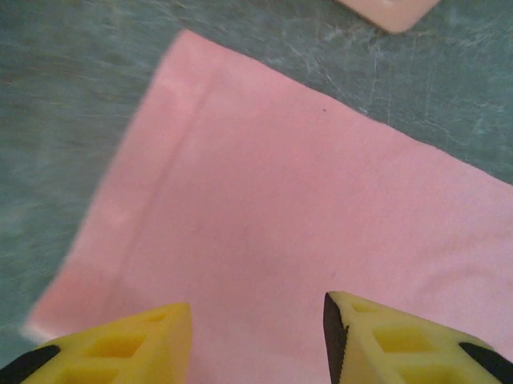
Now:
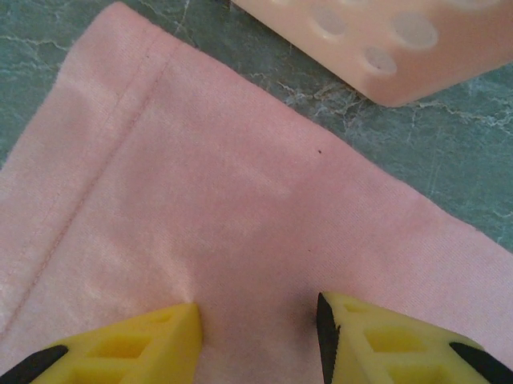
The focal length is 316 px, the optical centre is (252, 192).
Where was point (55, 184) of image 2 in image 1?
[181, 92]
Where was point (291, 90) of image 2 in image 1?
[332, 28]
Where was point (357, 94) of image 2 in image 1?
[376, 28]
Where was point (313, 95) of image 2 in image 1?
[347, 30]
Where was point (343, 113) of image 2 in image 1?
[367, 41]
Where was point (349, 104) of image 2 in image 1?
[371, 35]
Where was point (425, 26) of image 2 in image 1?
out of view
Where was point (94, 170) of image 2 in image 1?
[206, 82]
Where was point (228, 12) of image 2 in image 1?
out of view
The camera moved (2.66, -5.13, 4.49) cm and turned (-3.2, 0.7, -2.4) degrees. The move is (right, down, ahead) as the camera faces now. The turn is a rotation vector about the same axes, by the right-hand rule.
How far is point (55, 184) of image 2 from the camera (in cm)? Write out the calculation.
In image 1: (181, 92)
Lens distortion: small
Without the rotation = (181, 92) rotated by (3.2, -0.7, 2.4) degrees = (180, 69)
Parallax in x = 180 − 55 = 125 px
Pixels from centre = 180 − 252 = -72 px
Depth = (focal length × move right − pixels from centre × move ahead) ÷ parallax = (316 × 2.66 − (-72) × 4.49) ÷ 125 = (840.56 − (-323.28)) ÷ 125 = 1163.84 ÷ 125 = 9.3 cm
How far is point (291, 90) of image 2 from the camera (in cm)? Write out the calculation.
In image 1: (332, 28)
Lens distortion: small
Without the rotation = (332, 28) rotated by (3.2, -0.7, 2.4) degrees = (338, 9)
Parallax in y = 9 − 90 = -81 px
Pixels from centre = 9 − 192 = -183 px
Depth = (focal length × move down − pixels from centre × move ahead) ÷ parallax = (316 × (-5.13) − (-183) × 4.49) ÷ (-81) = (-1621.08 − (-821.67)) ÷ (-81) = -799.41 ÷ (-81) = 9.9 cm
